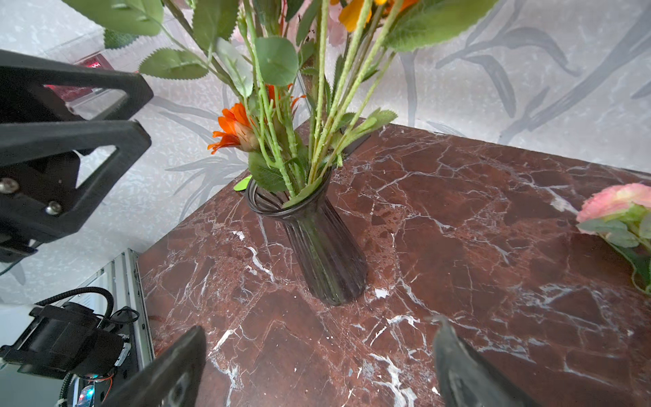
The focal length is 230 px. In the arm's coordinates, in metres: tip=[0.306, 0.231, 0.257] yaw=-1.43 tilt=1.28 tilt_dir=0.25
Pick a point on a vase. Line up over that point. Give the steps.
Vase: pixel (329, 255)
Spot straight below the gripper: below the image
Offset right in the image ≈ -0.033 m
Offset up in the image ≈ 0.128 m
Image right, in the arm's axes = (cos(yaw), sin(yaw)) = (cos(-1.43), sin(-1.43)) = (0.140, -0.990)
Image up, in the arm's axes = (-sin(yaw), cos(yaw)) = (0.990, 0.140)
Move = offset right * image right + offset up * image up = -0.033 * (0.140, -0.990) + 0.128 * (0.990, 0.140) = (0.122, 0.051) m
Target = tip + move = (0.306, 0.231) + (0.122, 0.051) = (0.428, 0.282) m
Length of the move = sqrt(0.122^2 + 0.051^2) = 0.132 m
Already lined up (within 0.02 m)? 0.132 >= 0.02, so no
